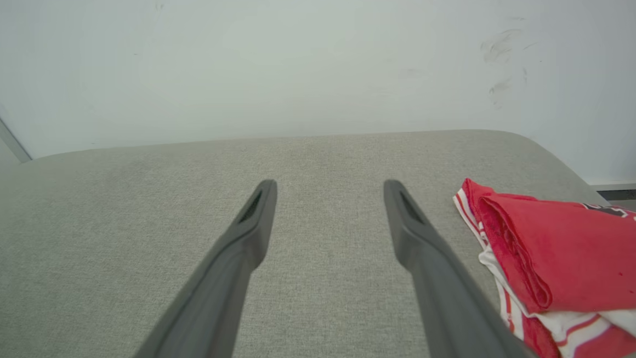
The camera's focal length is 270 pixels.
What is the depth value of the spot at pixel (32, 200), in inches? 16.6 in
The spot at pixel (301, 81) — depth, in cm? 64.6 cm
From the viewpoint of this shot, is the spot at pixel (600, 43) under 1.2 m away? Yes
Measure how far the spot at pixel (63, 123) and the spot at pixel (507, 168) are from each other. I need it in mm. 1122 mm
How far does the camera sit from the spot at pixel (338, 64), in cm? 61.8 cm
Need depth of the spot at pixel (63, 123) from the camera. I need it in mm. 786 mm
